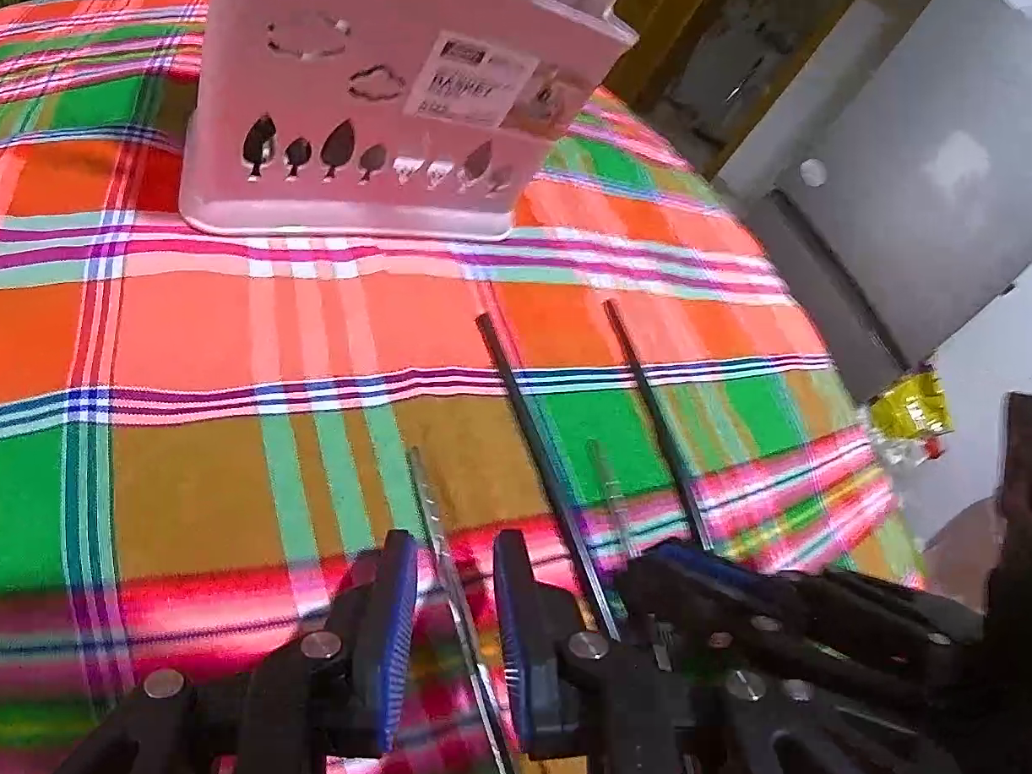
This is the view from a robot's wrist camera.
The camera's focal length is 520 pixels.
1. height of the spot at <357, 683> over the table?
4.5 centimetres
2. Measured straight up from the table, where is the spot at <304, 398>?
0.0 centimetres
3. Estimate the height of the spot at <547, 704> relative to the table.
6.0 centimetres
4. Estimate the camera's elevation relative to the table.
13.0 centimetres
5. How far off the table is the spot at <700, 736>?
7.2 centimetres
